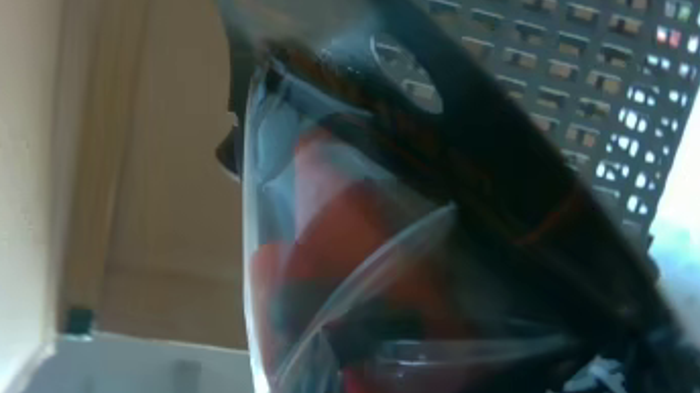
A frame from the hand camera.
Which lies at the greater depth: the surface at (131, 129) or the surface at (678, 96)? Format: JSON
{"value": "surface at (131, 129)"}
